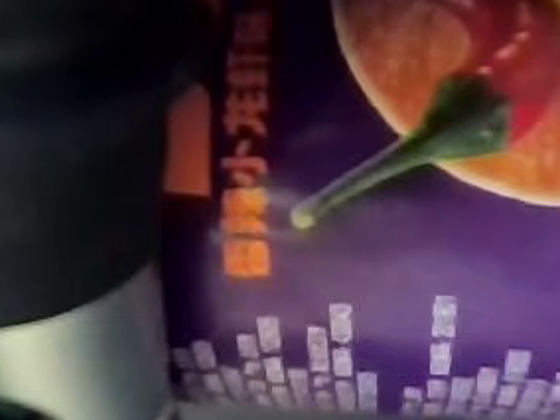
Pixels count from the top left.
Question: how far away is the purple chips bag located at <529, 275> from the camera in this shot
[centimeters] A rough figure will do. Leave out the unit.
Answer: 7

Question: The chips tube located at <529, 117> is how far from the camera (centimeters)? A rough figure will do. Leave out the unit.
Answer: 7

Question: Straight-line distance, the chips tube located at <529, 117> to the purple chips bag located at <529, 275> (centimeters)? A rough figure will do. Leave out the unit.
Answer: 2

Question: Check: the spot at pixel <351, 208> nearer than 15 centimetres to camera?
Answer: Yes

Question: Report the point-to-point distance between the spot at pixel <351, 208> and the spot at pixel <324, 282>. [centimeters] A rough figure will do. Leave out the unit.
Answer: 1

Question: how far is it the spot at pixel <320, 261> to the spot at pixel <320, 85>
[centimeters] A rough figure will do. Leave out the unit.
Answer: 2

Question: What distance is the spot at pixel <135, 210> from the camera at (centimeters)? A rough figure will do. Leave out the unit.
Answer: 6

